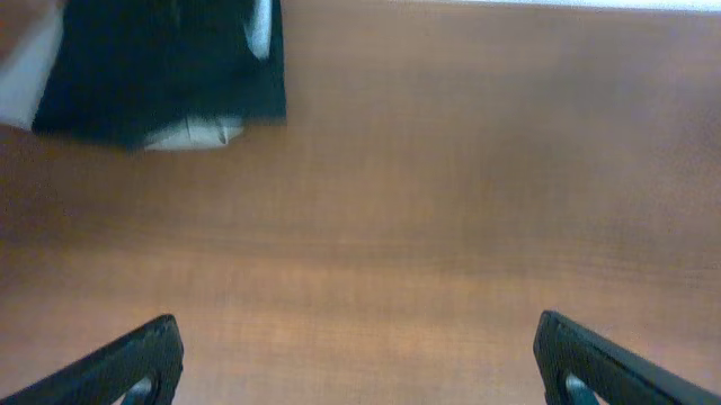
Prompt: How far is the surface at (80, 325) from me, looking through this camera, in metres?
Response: Approx. 0.336 metres.

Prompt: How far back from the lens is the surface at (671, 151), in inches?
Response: Approx. 16.8 inches.

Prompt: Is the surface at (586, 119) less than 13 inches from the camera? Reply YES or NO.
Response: NO.

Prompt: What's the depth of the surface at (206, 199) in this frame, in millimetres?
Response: Approx. 395 millimetres.

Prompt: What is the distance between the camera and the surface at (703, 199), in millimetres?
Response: Approx. 399 millimetres.

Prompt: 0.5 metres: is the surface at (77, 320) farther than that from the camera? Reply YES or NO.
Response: NO.

